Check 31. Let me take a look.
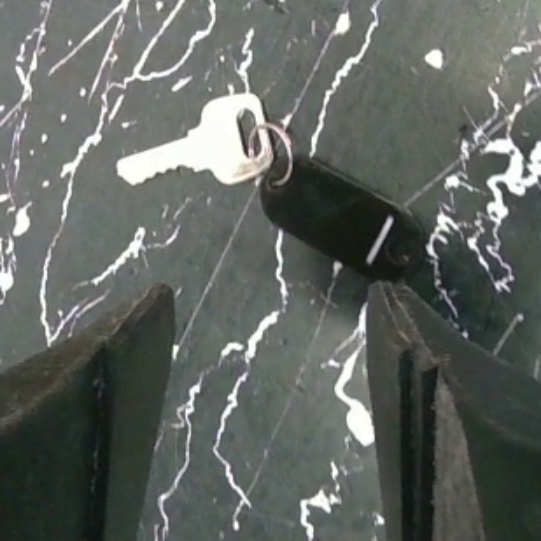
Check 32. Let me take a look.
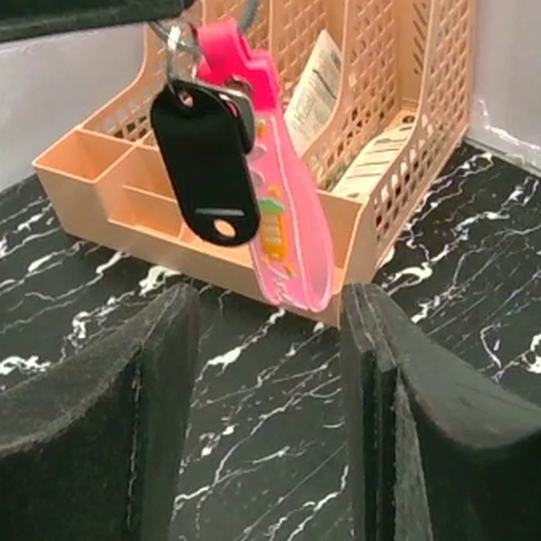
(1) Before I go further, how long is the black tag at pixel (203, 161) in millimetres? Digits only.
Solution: 44
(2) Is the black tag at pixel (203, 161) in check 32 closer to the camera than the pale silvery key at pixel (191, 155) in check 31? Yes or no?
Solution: yes
